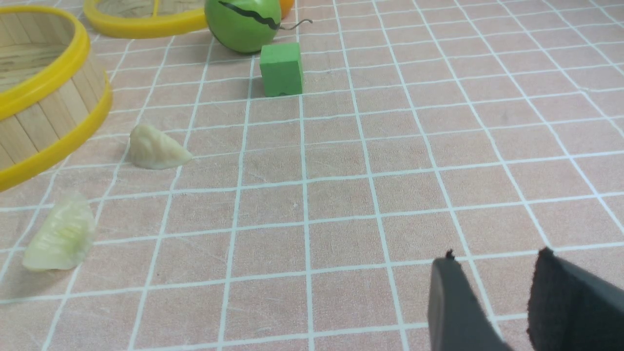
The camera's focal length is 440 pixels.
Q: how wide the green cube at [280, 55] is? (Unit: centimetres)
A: 3.6 cm
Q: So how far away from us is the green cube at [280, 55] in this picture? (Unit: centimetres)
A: 39.2 cm
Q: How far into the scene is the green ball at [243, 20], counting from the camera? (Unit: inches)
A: 16.7 in
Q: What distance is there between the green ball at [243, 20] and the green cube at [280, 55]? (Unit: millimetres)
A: 66 mm
